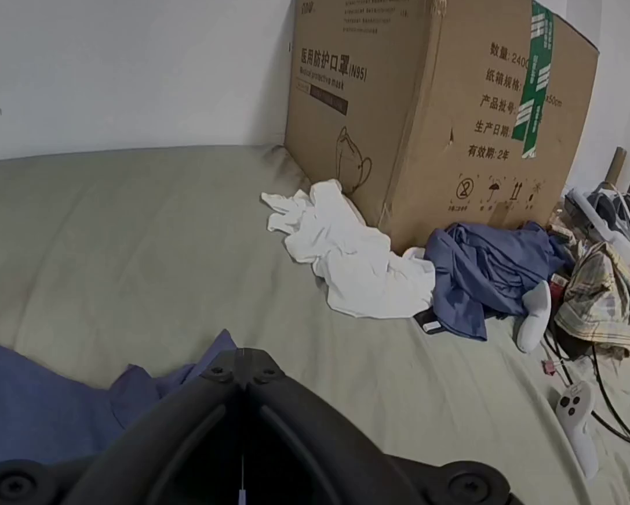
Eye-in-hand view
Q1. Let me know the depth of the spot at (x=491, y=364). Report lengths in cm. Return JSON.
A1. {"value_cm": 41}

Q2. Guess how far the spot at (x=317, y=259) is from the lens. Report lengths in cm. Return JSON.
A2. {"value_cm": 52}

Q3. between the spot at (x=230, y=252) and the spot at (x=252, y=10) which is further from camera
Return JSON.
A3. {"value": "spot at (x=252, y=10)"}

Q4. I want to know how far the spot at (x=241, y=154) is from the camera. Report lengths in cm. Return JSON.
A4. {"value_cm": 89}

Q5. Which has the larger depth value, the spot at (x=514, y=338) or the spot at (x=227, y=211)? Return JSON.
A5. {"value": "spot at (x=227, y=211)"}

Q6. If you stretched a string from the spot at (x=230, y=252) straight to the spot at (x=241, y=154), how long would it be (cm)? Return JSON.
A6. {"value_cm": 48}

